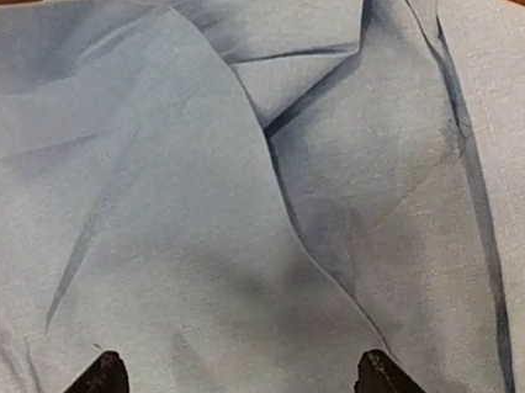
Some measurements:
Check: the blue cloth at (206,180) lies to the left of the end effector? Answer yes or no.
Yes.
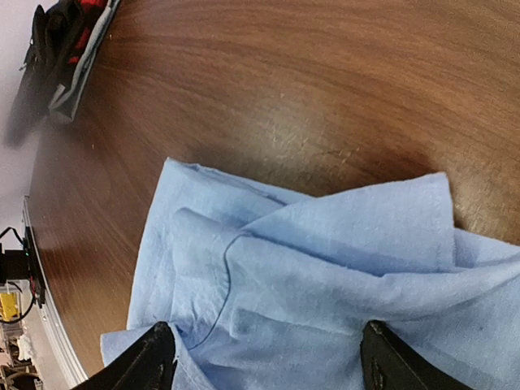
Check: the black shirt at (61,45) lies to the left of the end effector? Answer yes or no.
Yes.
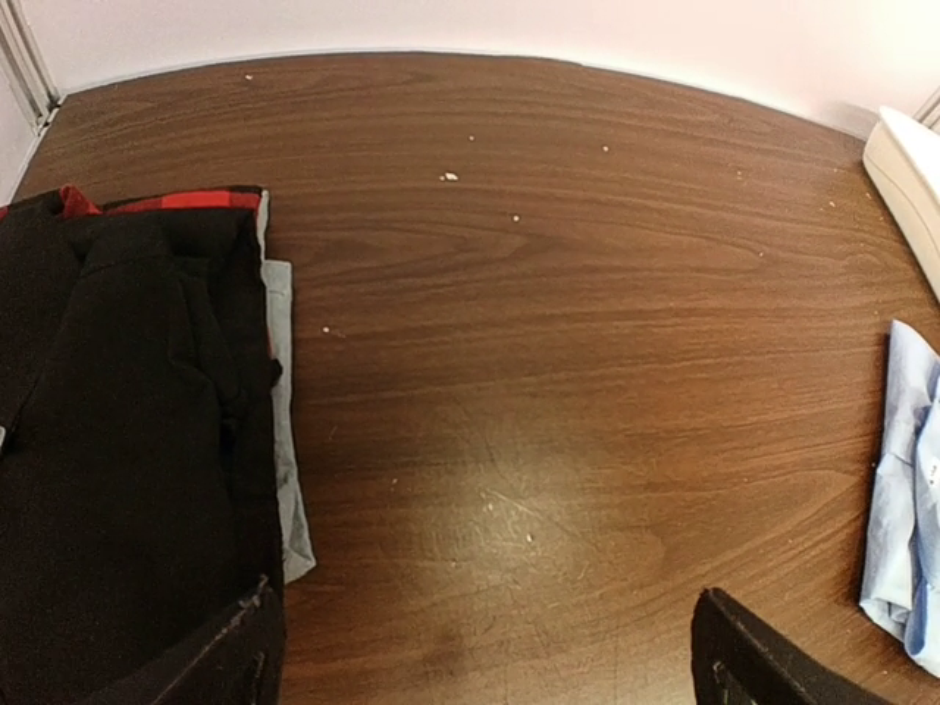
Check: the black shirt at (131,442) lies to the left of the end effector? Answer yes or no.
Yes.
